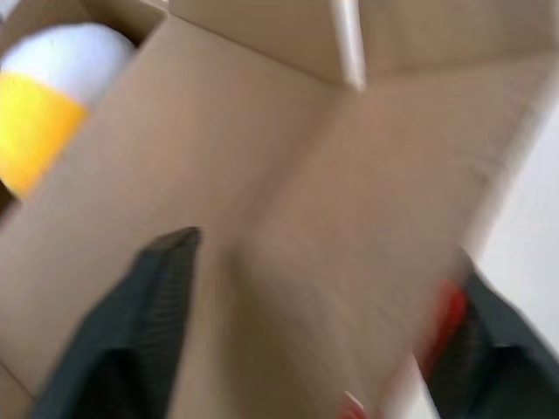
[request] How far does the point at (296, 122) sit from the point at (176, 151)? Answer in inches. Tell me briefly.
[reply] The distance separating the point at (176, 151) and the point at (296, 122) is roughly 1.8 in.
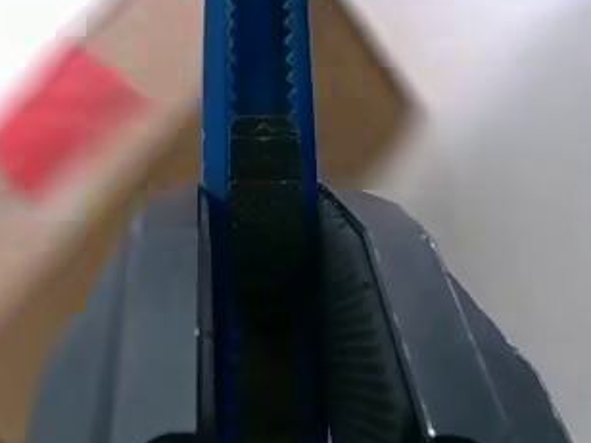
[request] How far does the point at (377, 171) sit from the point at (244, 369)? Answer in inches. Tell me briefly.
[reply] The distance separating the point at (244, 369) and the point at (377, 171) is roughly 6.6 in.
